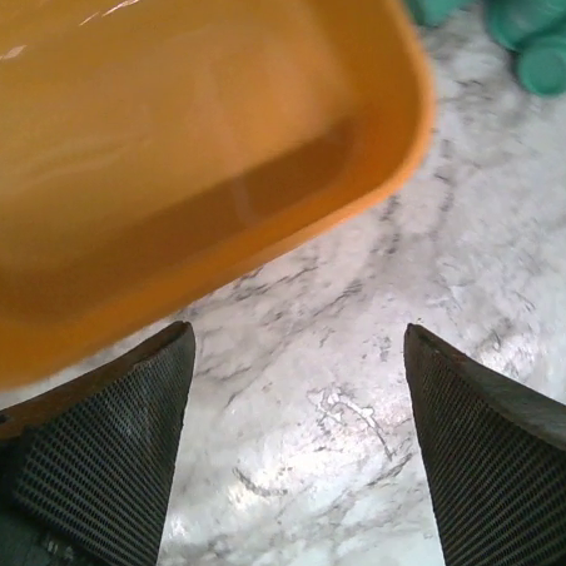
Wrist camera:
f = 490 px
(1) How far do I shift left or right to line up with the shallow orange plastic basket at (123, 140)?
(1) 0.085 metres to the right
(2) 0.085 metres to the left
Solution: 2
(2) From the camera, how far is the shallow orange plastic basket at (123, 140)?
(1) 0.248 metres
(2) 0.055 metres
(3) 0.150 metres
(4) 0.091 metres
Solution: 1
